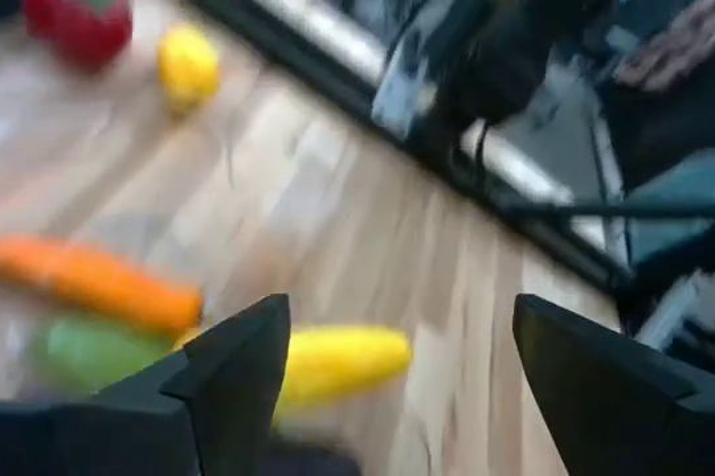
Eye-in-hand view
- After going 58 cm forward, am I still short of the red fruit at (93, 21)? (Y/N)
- N
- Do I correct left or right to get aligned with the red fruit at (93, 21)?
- left
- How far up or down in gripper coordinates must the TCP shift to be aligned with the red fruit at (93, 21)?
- 10.0 cm up
